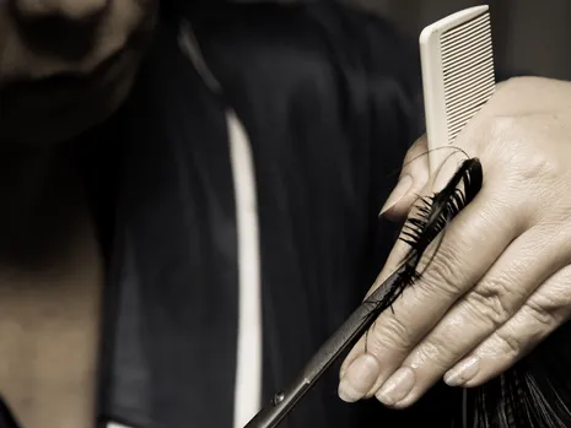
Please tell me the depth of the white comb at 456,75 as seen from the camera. 48.0 cm
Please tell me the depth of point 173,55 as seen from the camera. 57.8 cm
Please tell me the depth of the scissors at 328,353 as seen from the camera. 47.2 cm
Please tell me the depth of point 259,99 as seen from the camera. 59.2 cm
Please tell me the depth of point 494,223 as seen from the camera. 48.4 cm
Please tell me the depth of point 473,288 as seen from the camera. 49.4 cm
